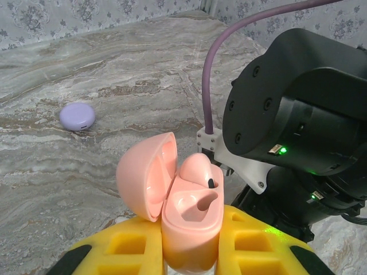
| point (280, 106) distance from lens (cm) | 10 |
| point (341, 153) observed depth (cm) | 12 |
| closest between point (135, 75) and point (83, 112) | point (83, 112) |
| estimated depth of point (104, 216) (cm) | 26 |
